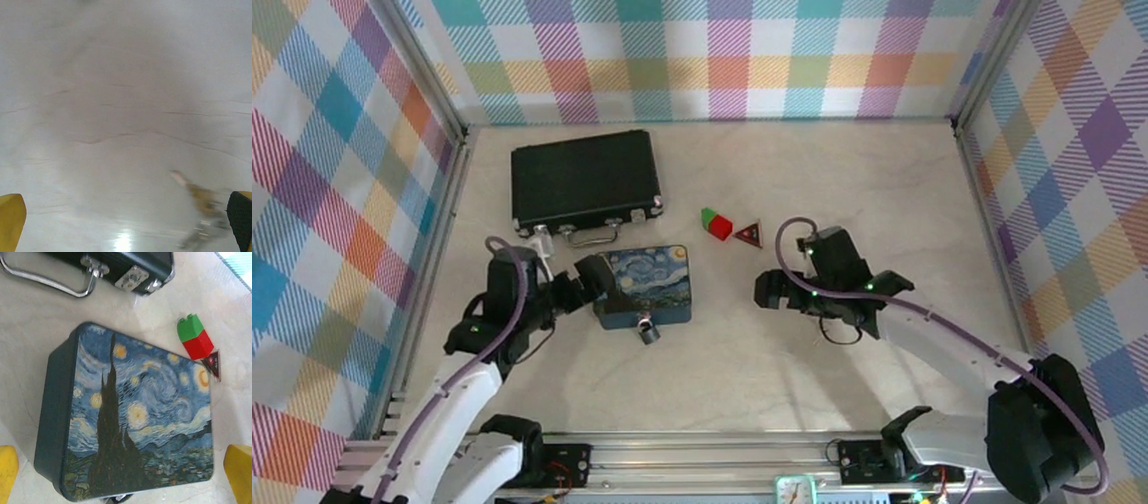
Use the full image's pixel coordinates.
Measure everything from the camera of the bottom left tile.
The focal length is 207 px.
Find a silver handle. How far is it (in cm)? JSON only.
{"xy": [43, 281], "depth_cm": 21.4}
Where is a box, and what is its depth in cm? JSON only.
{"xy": [138, 419], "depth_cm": 17.2}
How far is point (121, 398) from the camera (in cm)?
16.5
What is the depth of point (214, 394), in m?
0.388
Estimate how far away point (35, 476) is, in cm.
18.6
